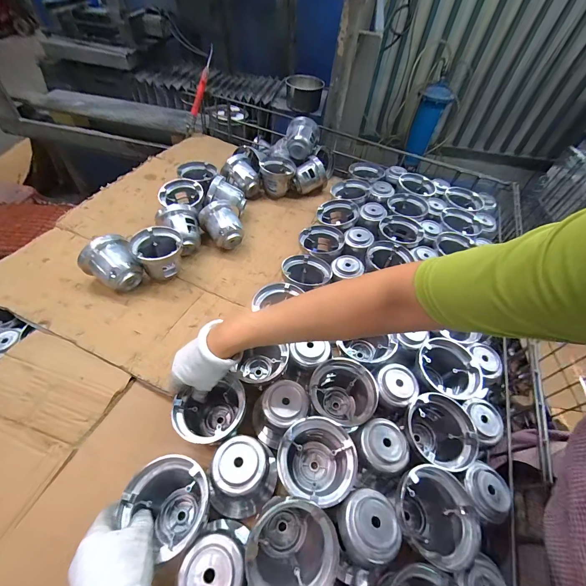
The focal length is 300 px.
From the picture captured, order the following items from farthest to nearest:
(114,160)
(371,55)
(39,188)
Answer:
(39,188) > (114,160) > (371,55)

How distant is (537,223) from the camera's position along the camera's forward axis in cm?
108.7

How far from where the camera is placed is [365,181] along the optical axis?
747 millimetres

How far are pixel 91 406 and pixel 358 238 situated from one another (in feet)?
1.81

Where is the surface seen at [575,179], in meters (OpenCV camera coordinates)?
(0.928, -0.374, 0.978)

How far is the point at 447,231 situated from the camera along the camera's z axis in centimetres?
64.9

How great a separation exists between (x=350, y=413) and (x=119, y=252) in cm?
49.7

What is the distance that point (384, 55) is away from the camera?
181.7cm

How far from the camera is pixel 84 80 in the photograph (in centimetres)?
126.6

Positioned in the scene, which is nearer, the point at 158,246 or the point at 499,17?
the point at 158,246

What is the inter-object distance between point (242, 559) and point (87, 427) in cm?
28.7

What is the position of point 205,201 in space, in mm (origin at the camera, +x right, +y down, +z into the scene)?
(-211, -222, 721)

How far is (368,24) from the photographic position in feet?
4.15

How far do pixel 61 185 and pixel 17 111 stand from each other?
738mm

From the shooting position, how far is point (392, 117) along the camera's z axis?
2324mm

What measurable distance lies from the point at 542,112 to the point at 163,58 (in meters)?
2.42

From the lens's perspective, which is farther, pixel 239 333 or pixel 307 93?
pixel 307 93

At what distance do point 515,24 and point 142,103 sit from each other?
2.06 metres

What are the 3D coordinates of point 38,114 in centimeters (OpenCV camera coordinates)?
(-104.3, -73.2, 121.9)

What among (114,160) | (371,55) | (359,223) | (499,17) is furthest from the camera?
(499,17)

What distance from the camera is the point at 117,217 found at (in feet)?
2.33

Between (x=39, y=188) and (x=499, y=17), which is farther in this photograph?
(x=39, y=188)

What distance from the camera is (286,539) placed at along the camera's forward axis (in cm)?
35.8
